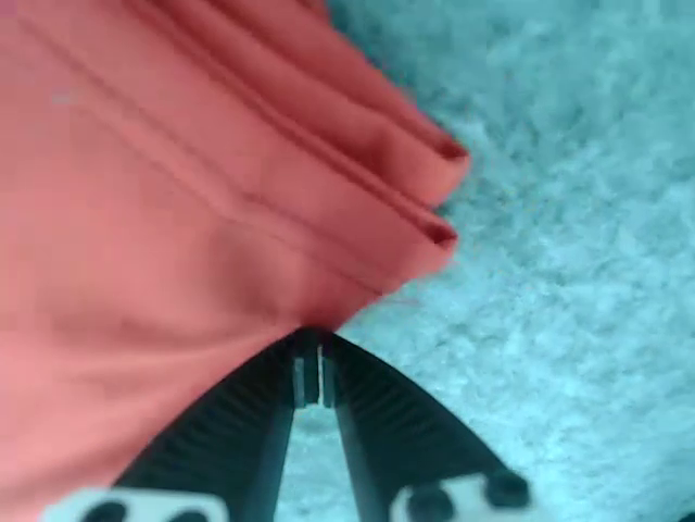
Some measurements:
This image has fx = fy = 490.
Question: Tell me the distance from the viewpoint to the red shirt at (162, 218). Round it.
Answer: 0.10 metres

Question: In this image, which is closer: the surface at (152, 103) or the surface at (135, 334)?
Answer: The surface at (152, 103)

Question: nearer the camera? the surface at (99, 370) or the surface at (389, 475)
Answer: The surface at (389, 475)

Question: Measure how far the red shirt at (162, 218) and the surface at (374, 265) are from each other. Round it.
Answer: 0.05 metres

Question: Could you tell me how far apart the surface at (234, 388) and the surface at (99, 370) really are? Round it.
Answer: 0.04 metres

Question: What's the depth of the surface at (386, 249) in this frame? Round it.
Answer: 0.11 metres

Question: What distance separates the surface at (234, 388) from the camera? Round it.
Answer: 0.11 metres

Question: Say the depth of the surface at (374, 265). Round it.
Answer: 0.11 metres

